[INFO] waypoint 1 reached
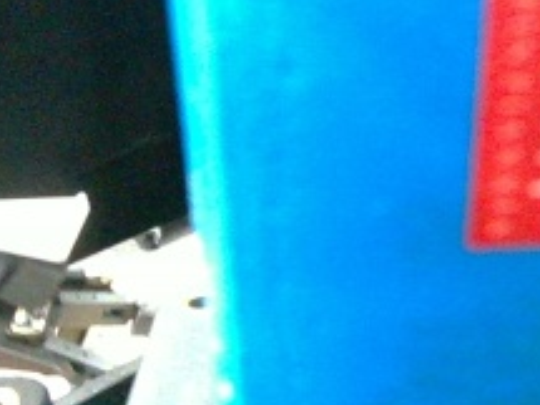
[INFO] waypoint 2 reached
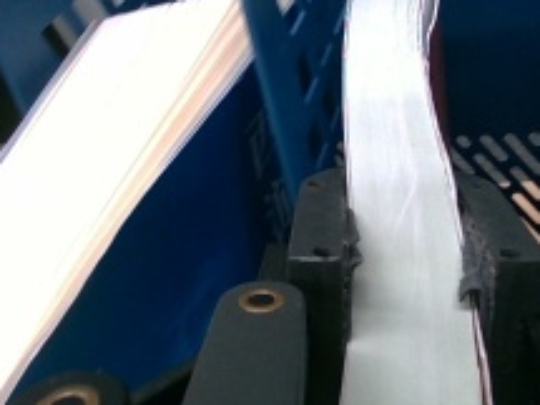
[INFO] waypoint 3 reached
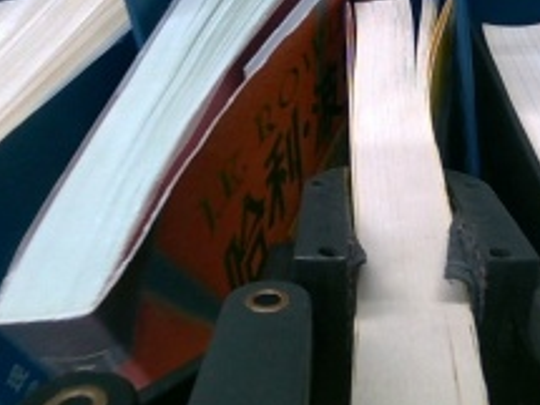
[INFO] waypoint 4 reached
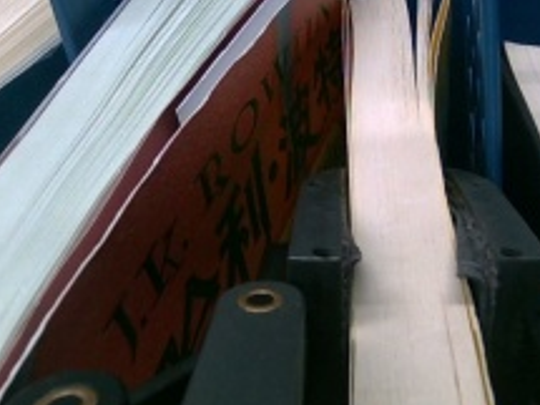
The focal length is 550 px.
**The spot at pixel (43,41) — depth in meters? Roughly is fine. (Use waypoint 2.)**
Depth: 0.2 metres.

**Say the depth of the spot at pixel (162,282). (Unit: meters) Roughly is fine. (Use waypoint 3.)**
Maybe 0.1 metres.

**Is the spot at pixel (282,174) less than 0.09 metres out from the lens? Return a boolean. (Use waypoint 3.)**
false

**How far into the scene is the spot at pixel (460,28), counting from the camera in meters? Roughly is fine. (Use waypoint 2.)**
That's 0.2 metres.

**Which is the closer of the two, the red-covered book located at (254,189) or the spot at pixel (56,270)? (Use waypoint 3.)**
It looks like the spot at pixel (56,270) is nearer.

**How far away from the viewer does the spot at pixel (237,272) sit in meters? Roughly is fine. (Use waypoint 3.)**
Close to 0.1 metres.

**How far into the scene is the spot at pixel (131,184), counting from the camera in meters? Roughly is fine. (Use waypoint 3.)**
The camera is 0.1 metres from the spot at pixel (131,184).

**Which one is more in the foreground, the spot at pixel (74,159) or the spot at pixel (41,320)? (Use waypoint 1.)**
It looks like the spot at pixel (41,320) is nearer.

